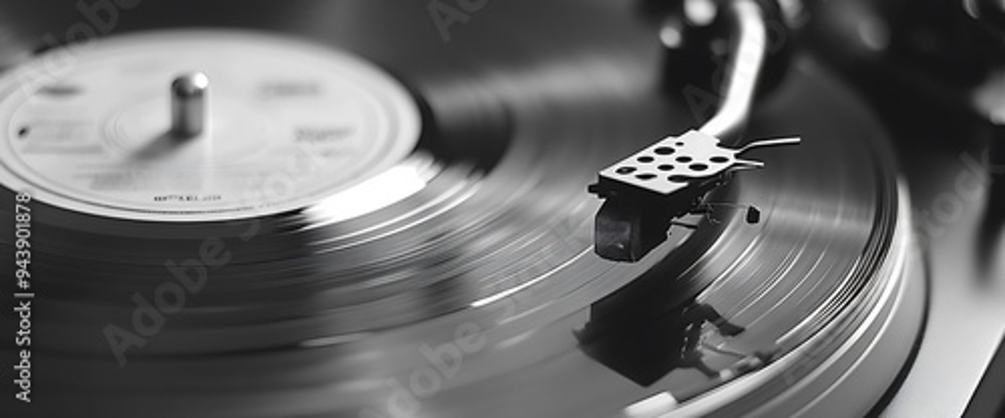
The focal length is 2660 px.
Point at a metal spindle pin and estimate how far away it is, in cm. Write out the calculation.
Position in the image: (189, 105)
Endpoints: (185, 137), (193, 73)
Span in pixels = sqrt((193 - 185)^2 + (137 - 73)^2) = 64 px
True span: about 1.4 cm
Depth = focal length * true span / span in pixels = 2660 * 1.4 / 64 = 58.2 cm
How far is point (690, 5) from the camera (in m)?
0.619
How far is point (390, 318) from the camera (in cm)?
50.3
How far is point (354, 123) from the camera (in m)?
0.603
